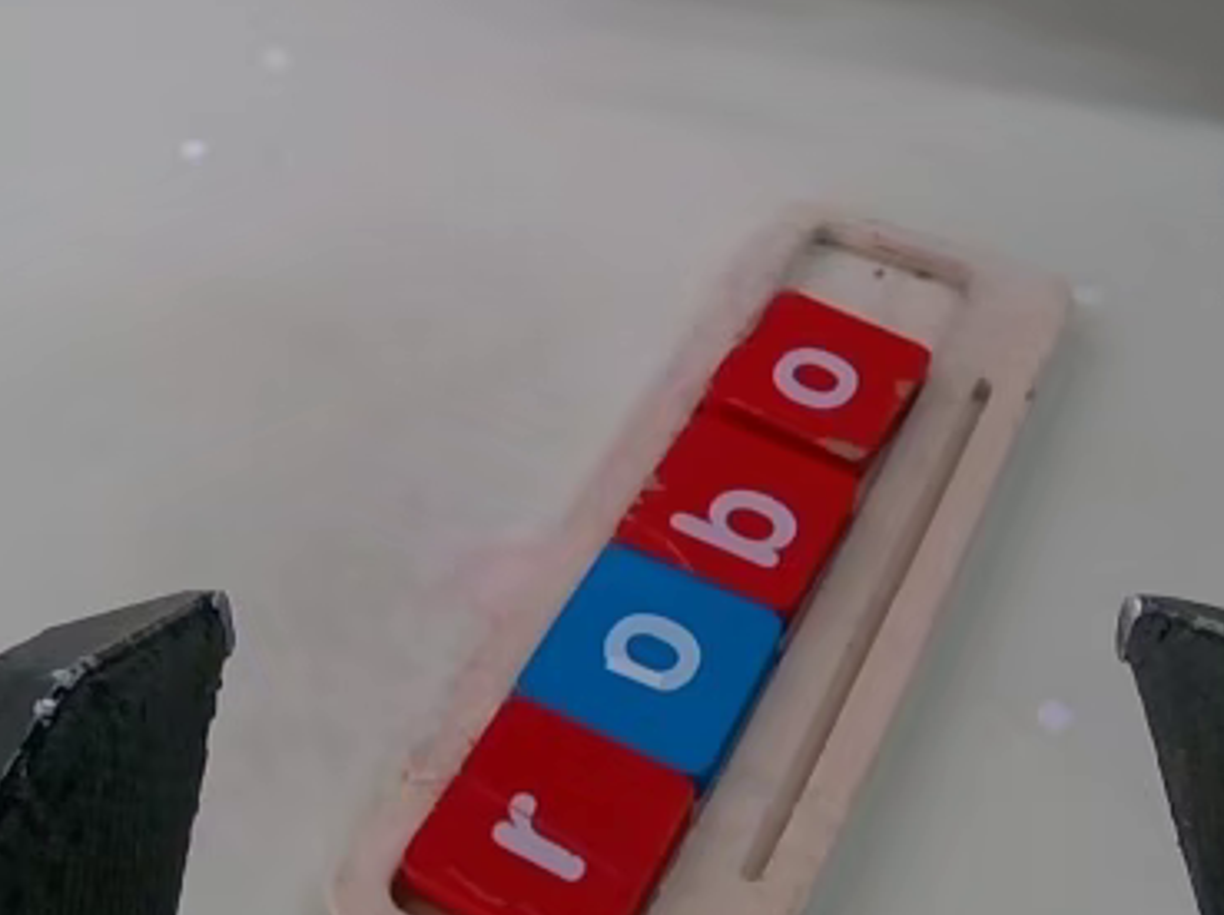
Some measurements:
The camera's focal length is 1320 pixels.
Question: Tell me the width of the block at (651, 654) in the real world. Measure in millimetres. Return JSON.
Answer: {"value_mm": 31}

